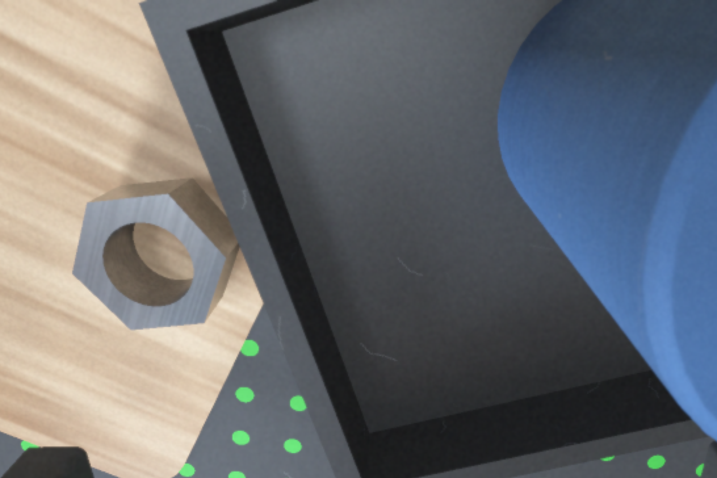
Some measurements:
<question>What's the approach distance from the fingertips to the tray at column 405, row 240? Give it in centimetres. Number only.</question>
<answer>3.7</answer>
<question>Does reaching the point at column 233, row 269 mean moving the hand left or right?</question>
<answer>left</answer>
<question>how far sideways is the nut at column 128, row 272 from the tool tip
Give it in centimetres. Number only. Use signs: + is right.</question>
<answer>-5.4</answer>
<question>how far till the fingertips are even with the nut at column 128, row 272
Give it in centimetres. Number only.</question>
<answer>3.4</answer>
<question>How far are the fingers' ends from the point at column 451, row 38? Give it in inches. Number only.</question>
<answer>3.0</answer>
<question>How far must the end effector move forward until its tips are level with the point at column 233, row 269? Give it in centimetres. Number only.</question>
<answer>4.1</answer>
